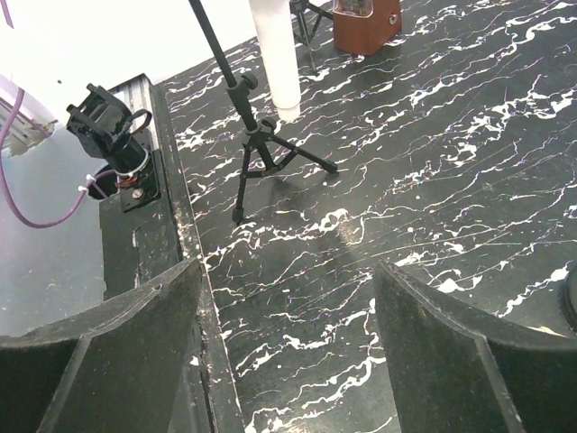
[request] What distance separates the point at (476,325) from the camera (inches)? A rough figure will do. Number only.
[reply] 3
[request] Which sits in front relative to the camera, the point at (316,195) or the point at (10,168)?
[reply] point at (316,195)
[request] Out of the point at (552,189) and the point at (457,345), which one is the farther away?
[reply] point at (552,189)
